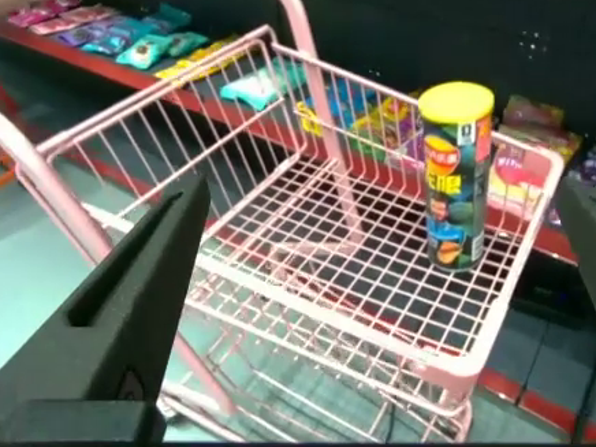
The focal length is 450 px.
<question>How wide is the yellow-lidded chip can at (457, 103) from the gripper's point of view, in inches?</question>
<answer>2.4</answer>
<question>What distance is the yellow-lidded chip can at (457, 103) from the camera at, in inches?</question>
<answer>16.5</answer>
